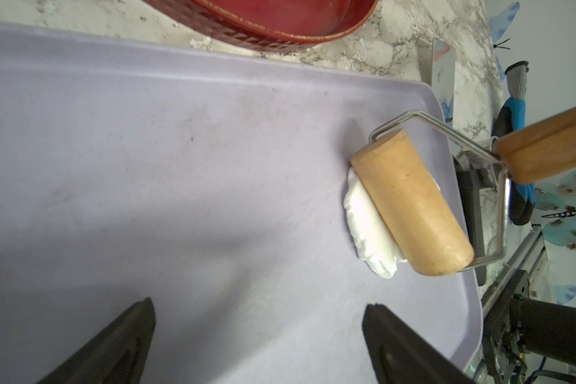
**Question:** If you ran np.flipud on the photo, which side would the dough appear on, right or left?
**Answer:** Right

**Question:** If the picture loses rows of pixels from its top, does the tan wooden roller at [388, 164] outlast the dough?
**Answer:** No

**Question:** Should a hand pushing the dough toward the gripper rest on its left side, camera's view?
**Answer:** No

